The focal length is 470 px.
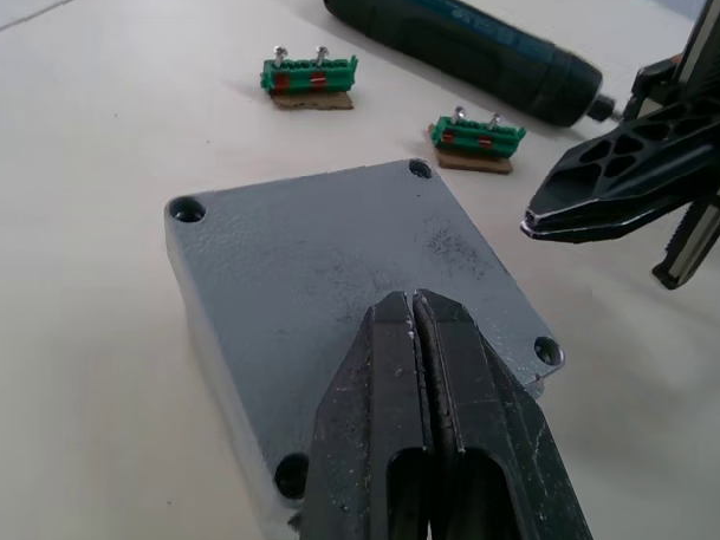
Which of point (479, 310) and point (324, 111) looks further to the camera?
point (324, 111)

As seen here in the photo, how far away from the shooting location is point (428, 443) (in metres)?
0.059

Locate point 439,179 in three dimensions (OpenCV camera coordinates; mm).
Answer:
(25, -28, 144)

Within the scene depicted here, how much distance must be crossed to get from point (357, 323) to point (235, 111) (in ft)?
0.530

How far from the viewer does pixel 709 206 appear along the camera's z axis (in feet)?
0.493

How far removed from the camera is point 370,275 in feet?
0.385

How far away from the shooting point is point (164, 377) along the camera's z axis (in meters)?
0.145

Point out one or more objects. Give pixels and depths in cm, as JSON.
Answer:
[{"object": "flat grey lid", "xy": [331, 258], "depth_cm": 11.8}]

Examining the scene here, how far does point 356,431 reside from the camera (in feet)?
0.198

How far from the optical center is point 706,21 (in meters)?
0.146

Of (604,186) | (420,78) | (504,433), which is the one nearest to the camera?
(504,433)

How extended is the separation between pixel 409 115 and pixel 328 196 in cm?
15.6

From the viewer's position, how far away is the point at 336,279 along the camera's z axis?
0.114 meters

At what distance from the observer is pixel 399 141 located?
0.250 meters

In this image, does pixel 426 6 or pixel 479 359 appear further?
pixel 426 6

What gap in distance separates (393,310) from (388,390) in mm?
24

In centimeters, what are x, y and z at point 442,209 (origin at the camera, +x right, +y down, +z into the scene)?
(2.4, -1.8, 13.7)

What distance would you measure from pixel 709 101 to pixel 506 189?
105 mm
